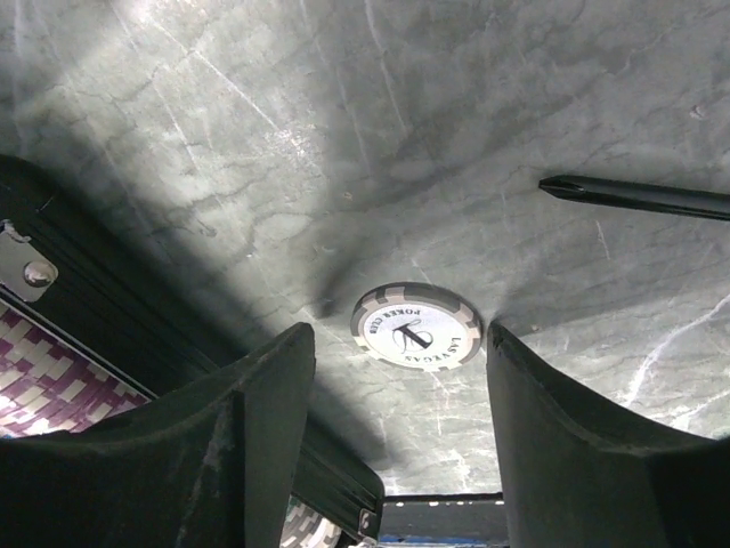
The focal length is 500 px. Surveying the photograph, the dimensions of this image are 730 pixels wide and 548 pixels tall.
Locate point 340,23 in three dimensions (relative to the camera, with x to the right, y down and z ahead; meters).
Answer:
(-0.004, -0.045, 0.088)

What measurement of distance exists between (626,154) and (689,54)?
0.069 ft

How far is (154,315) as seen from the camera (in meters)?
0.142

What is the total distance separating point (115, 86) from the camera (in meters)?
0.109

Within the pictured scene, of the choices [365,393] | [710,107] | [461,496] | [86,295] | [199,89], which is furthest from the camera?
[461,496]

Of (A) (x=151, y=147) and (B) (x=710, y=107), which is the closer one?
(B) (x=710, y=107)

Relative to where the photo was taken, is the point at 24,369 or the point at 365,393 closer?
the point at 24,369

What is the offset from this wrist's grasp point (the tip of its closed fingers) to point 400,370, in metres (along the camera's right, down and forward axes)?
(0.003, 0.016, 0.023)

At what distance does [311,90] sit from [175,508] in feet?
0.248

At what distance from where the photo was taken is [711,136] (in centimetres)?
8.8

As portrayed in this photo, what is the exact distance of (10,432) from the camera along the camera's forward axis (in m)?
0.138

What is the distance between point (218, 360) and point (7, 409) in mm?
52

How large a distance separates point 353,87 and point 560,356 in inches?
4.03

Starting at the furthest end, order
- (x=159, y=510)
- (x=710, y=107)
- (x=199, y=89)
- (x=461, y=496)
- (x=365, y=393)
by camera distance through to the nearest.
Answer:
1. (x=461, y=496)
2. (x=365, y=393)
3. (x=199, y=89)
4. (x=710, y=107)
5. (x=159, y=510)

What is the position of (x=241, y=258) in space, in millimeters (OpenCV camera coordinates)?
(-34, -4, 144)

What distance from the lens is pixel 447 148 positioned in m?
0.103

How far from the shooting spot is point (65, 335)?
0.121 metres

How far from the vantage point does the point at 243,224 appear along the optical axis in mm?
133

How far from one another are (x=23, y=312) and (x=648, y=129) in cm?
13.6

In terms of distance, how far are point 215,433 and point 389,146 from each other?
65 mm

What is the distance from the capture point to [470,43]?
0.086m

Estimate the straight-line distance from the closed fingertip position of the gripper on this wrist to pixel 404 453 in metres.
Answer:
0.101

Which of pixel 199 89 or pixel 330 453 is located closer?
pixel 199 89

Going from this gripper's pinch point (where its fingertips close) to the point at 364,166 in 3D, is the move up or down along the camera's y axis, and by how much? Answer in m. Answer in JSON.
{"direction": "up", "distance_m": 0.042}

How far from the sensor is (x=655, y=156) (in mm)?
93

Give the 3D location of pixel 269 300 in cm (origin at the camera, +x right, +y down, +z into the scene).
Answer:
(-2.9, 0.8, 15.6)

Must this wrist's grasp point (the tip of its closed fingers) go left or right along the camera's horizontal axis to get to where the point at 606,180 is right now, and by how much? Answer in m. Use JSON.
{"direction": "right", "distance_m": 0.040}
